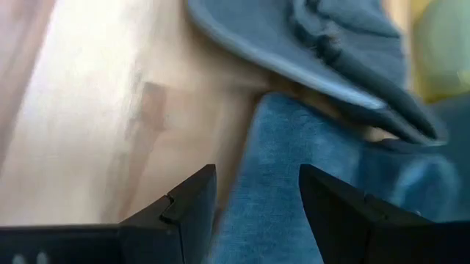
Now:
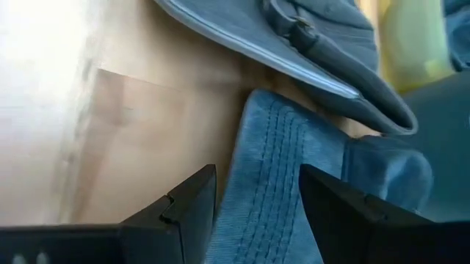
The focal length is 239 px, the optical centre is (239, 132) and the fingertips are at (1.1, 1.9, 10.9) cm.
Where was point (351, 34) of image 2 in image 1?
[378, 43]
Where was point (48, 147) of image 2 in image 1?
[105, 148]
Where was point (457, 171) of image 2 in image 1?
out of view
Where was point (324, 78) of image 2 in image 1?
[348, 91]
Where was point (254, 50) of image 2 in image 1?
[278, 66]
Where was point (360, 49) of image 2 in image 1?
[386, 59]
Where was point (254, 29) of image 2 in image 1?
[281, 43]
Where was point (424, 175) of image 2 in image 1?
[445, 183]
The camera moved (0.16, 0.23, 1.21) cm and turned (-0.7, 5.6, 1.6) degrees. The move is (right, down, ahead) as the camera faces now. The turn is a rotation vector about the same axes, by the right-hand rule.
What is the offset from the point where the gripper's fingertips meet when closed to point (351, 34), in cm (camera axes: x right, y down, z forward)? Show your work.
Match in image 1: (378, 43)
Lens distortion: small
Corrected for the turn = (378, 43) rotated by (0.7, -5.6, -1.6) degrees = (346, 41)
Shift in y = 41 - 34 = 7 px, too small to triangulate
Estimated depth ≈ 23.2 cm
Right of the camera ≈ 11.0 cm
Down from the camera ≈ -9.7 cm
From the fingertips = (right, down, depth) - fingertips = (11.0, -9.7, 23.2) - (1.1, 1.9, 10.9) = (9.9, -11.6, 12.3) cm
Between the fingers? no
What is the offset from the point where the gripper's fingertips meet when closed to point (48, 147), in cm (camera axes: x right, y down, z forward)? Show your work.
Match in image 1: (105, 148)
Lens distortion: small
Corrected for the turn = (105, 148) rotated by (0.7, -5.6, -1.6) degrees = (73, 150)
Shift in x = 73 - 48 = 25 px
Pixels from centre = 73 - 239 = -166 px
Depth = (focal length · move right - pixels from centre · move ahead) / shift = (239 · 0.16 - (-166) · 1.21) / 25 = (38.24 - (-200.86)) / 25 = 239.1 / 25 = 9.6 cm
Right of the camera ≈ -7.8 cm
Down from the camera ≈ 0.6 cm
From the fingertips = (right, down, depth) - fingertips = (-7.8, 0.6, 9.6) - (1.1, 1.9, 10.9) = (-8.9, -1.3, -1.3) cm
Between the fingers? no
